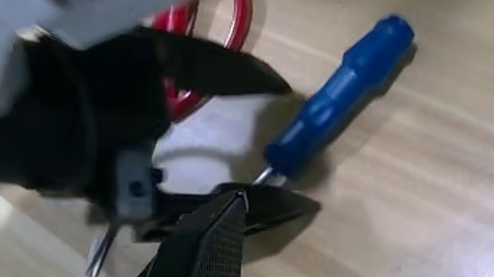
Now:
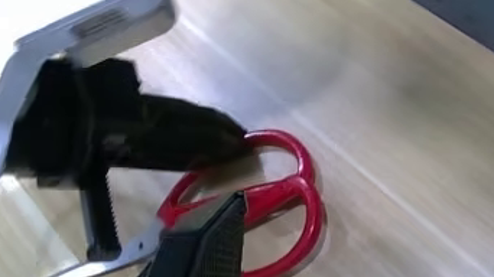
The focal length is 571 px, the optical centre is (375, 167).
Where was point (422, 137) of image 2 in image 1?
out of view
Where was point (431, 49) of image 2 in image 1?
out of view
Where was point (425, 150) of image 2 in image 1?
[336, 2]
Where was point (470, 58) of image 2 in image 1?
out of view
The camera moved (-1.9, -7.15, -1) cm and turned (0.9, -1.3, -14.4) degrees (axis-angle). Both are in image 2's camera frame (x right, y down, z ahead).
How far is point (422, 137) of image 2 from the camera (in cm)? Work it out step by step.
In image 1: out of view, so can't triangulate
Depth ≈ 30.3 cm
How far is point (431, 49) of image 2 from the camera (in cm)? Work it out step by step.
In image 1: out of view, so can't triangulate
Depth ≈ 32.3 cm
